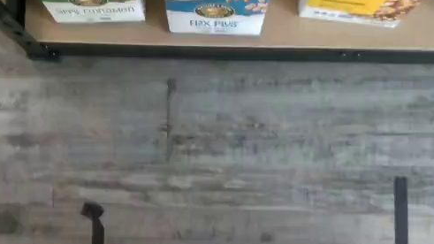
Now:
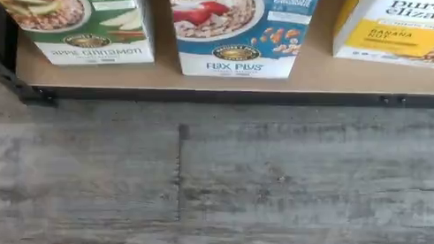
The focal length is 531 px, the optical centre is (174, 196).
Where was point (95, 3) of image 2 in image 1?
out of view
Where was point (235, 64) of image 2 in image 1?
[214, 21]
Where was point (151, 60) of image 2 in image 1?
[142, 18]
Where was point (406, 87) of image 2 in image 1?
[360, 43]
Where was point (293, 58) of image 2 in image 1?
[262, 16]
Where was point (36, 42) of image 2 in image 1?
[44, 2]
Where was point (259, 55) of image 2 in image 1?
[233, 12]
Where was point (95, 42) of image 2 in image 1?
[95, 2]
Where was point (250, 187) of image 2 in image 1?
[229, 134]
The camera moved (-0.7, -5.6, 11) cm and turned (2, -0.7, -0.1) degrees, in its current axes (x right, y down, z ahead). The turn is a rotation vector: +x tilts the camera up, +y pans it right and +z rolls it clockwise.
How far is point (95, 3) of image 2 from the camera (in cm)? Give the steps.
In image 1: out of view, so can't triangulate
Depth ≈ 48.7 cm
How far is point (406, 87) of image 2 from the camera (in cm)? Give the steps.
In image 1: (360, 43)
Lens distortion: small
Without the rotation = (360, 43) rotated by (-2, 0.7, 0.1) degrees = (366, 63)
Shift in x = 366 - 406 = -40 px
Pixels from centre = 366 - 174 = 192 px
Depth = (focal length × move right - pixels from centre × move ahead) / shift = (531 × (-0.7) - 192 × 11) / (-40) = (-371.7 - 2112) / (-40) = -2483.7 / (-40) = 62.1 cm
